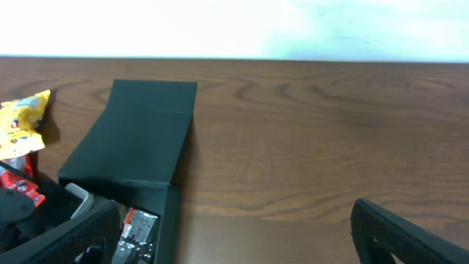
Which side would I find the lid on relative to my fingers, left or right?
left

Does the TCP fall short of the lid after 20 centimetres along its heading? Answer yes or no.
yes

